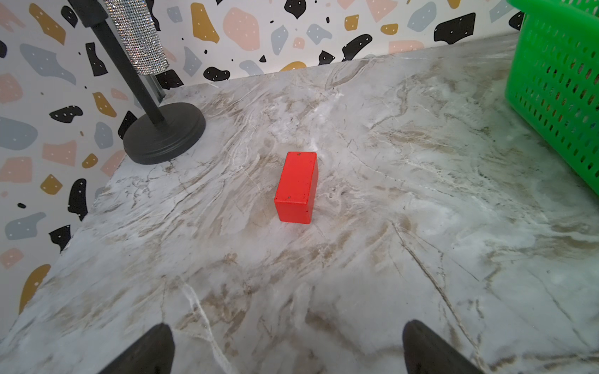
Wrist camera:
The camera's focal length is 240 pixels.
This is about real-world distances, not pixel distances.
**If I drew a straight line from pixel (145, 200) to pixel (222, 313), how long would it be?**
Approximately 0.158 metres.

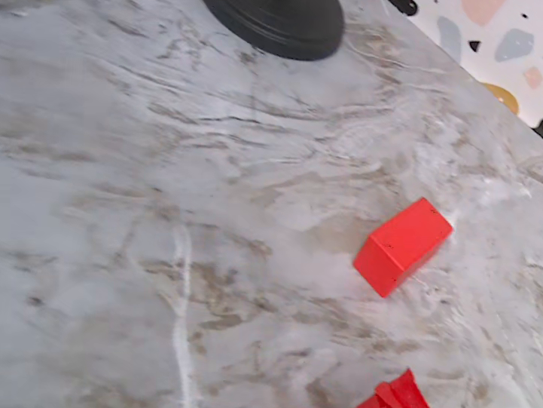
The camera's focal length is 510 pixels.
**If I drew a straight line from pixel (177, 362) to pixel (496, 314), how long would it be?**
Approximately 0.196 metres.

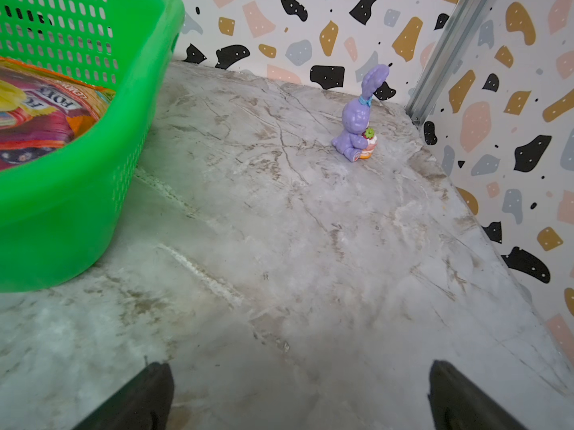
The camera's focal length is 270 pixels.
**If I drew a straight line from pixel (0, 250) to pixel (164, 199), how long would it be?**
Approximately 0.106 metres.

